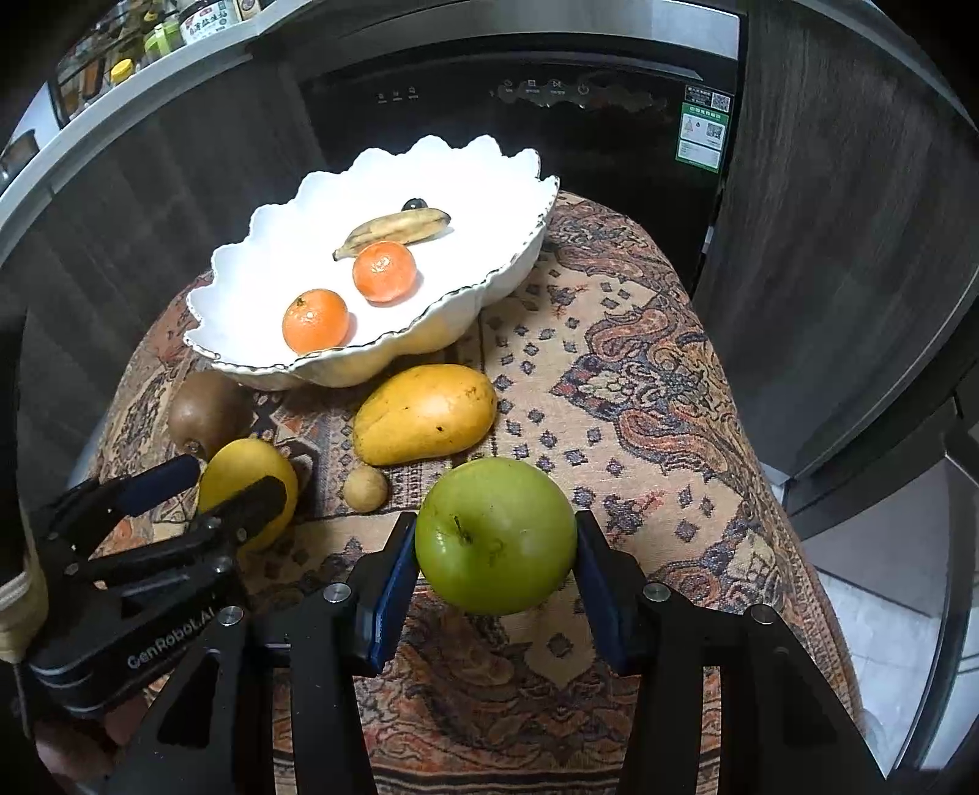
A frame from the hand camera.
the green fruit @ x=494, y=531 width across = 4.4 centimeters.
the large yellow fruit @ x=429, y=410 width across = 4.6 centimeters.
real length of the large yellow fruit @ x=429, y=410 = 7.4 centimeters.
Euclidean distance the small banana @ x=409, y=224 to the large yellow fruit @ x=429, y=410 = 18.4 centimeters.
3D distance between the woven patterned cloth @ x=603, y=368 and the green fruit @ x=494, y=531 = 14.5 centimeters.
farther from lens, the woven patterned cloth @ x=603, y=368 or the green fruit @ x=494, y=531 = The woven patterned cloth.
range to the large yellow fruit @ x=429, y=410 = 17.2 centimeters.
